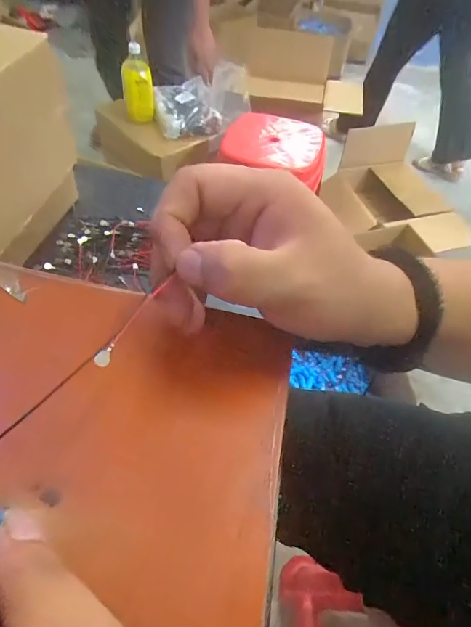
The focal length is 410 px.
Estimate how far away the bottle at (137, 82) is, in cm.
115.8
